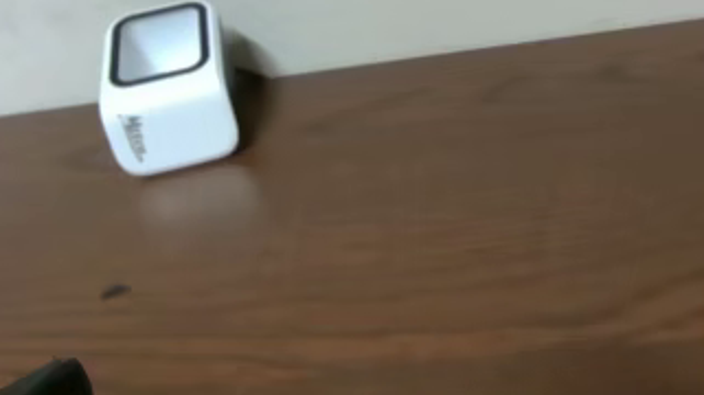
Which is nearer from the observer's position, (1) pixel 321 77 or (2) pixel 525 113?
(2) pixel 525 113

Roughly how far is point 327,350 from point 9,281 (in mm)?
226

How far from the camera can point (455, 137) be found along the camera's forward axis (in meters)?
0.483

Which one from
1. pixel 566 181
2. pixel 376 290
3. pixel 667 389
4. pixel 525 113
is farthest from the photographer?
pixel 525 113

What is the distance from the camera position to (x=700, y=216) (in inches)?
14.08

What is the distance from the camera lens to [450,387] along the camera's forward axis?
310 millimetres

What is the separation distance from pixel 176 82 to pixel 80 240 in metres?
0.121

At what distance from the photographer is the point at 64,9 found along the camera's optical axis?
0.633 meters

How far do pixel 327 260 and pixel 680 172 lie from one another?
8.24 inches

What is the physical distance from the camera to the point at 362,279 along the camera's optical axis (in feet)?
1.262

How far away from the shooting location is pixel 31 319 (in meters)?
0.425

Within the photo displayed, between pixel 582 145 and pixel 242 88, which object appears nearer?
pixel 582 145

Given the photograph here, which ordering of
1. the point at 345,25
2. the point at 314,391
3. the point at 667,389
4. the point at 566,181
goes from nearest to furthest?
1. the point at 667,389
2. the point at 314,391
3. the point at 566,181
4. the point at 345,25

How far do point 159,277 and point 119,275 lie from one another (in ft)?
0.092

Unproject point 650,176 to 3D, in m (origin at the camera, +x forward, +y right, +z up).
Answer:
(0.397, 0.174, 0.012)

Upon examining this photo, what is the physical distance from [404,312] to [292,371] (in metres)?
0.060

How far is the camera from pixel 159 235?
1.532ft

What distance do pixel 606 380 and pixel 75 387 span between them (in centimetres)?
24.4

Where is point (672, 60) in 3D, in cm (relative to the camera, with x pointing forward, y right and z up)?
(50.7, 24.1, 10.3)

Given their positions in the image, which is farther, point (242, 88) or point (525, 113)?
point (242, 88)

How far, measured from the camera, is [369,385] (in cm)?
32.3

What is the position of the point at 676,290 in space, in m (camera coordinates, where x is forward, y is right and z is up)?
(0.321, 0.152, -0.044)

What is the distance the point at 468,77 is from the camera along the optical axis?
55.7 cm
